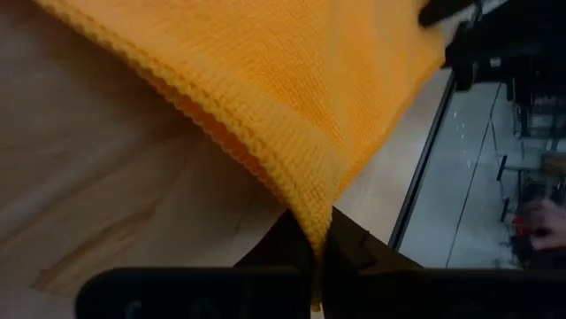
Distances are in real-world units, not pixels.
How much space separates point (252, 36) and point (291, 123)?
0.032 m

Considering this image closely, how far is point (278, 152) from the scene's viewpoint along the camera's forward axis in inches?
3.23

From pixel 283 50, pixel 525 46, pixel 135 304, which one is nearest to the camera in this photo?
pixel 135 304

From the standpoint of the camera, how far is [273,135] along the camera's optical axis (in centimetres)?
8.3

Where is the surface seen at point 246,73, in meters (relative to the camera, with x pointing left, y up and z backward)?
(0.013, 0.029, -0.093)

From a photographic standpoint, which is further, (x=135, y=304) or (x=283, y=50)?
(x=283, y=50)

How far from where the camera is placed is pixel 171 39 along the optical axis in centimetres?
7.8

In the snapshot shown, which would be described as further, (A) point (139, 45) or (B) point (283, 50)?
(B) point (283, 50)

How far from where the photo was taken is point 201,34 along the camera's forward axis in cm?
8.3

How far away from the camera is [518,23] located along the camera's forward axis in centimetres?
17.2

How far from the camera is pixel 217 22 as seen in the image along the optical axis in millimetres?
86

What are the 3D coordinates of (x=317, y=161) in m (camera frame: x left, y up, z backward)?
(-0.010, 0.000, -0.092)

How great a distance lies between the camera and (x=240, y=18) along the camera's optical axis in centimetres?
9.0

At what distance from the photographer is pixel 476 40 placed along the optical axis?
0.608ft

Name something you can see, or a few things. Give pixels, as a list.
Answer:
- orange cloth [292,115]

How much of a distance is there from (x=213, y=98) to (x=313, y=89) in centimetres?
4.6

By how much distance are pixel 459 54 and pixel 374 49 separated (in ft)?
0.302

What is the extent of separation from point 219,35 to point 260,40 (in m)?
0.015
